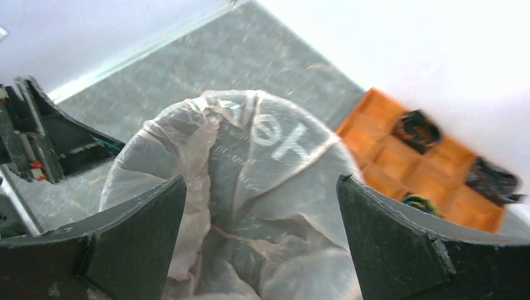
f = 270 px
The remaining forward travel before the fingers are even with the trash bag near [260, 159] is 12 centimetres.
